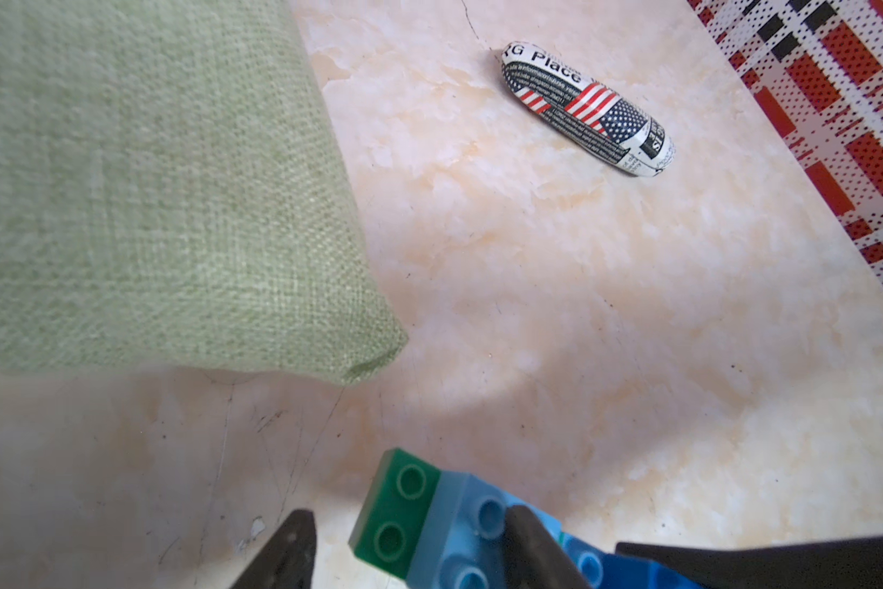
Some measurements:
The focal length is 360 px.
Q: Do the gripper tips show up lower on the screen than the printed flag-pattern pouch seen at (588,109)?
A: Yep.
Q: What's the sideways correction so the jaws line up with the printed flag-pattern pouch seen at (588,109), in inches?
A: From here, 5.5 in right.
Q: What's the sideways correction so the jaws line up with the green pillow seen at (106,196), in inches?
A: From here, 2.4 in left.
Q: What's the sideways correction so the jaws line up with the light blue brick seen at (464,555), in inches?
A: From here, 0.6 in right.
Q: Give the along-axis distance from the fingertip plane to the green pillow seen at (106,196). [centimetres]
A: 1.5 cm along the approach axis.
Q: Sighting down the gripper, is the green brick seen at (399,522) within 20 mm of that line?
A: Yep
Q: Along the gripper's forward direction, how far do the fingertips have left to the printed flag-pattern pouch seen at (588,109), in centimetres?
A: 25.5 cm or so.
